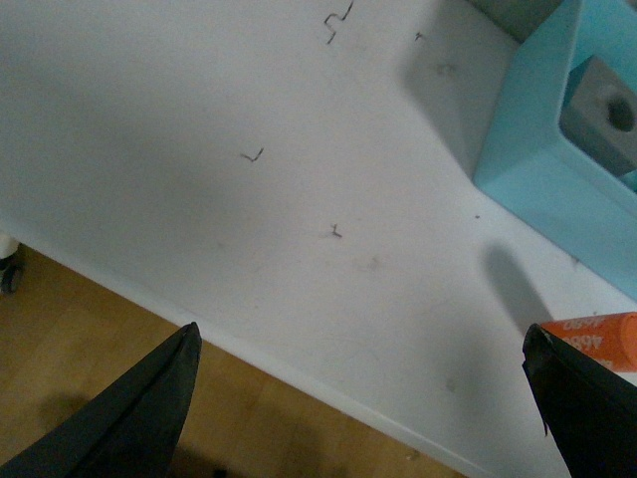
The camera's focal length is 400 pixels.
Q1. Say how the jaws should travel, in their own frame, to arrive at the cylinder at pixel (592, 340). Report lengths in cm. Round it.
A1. Right: 21 cm, down: 16 cm, forward: 16 cm.

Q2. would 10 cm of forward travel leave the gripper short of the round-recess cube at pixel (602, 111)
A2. Yes.

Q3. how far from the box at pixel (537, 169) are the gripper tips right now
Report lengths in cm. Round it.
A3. Approximately 31 cm.

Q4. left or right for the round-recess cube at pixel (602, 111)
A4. Right.

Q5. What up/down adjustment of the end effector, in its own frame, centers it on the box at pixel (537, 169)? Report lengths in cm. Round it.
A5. Down: 4 cm.

